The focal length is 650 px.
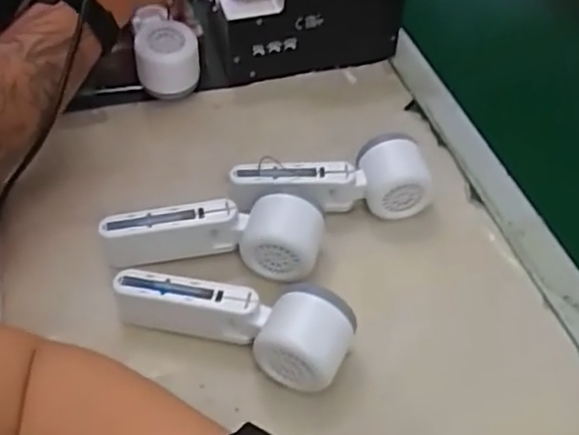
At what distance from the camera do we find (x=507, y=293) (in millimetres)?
509

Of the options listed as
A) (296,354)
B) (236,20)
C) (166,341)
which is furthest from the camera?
(236,20)

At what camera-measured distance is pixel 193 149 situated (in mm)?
603

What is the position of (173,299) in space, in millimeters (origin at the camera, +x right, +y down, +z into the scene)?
(-80, 57, 459)

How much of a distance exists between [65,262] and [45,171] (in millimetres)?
99

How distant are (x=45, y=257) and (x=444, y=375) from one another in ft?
1.052

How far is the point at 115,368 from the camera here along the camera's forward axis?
13.68 inches

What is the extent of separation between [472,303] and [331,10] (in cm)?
31.1

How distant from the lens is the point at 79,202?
55.8cm

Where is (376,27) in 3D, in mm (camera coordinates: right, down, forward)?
(87, -192, 654)

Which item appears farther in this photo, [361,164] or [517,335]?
[361,164]

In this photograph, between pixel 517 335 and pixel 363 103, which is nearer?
pixel 517 335

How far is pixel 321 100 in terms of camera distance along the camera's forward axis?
25.98 inches

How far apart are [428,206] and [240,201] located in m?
0.161

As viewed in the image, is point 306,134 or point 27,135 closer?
point 27,135

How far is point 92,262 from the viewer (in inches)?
20.64

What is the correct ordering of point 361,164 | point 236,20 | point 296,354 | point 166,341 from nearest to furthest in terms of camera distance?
point 296,354, point 166,341, point 361,164, point 236,20

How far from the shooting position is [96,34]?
51.8 cm

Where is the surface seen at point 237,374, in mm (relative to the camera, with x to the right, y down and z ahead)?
(-37, 113, 473)

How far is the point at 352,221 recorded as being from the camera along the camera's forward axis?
0.558 m

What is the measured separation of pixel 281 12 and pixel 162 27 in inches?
4.39

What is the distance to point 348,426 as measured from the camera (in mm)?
450

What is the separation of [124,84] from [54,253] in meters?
0.201
